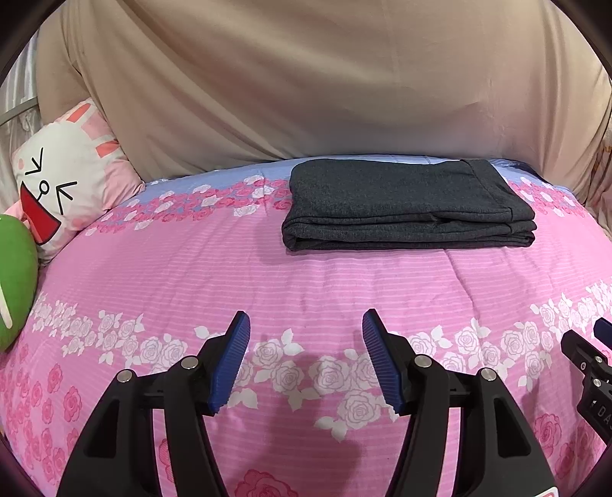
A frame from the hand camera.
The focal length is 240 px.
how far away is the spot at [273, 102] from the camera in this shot It's about 0.333 meters away.
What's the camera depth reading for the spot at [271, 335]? Close to 0.160 meters.
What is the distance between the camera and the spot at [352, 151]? About 0.419 meters from the camera.
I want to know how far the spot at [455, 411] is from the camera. 0.098 meters or so.
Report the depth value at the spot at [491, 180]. Estimated at 0.241 meters.
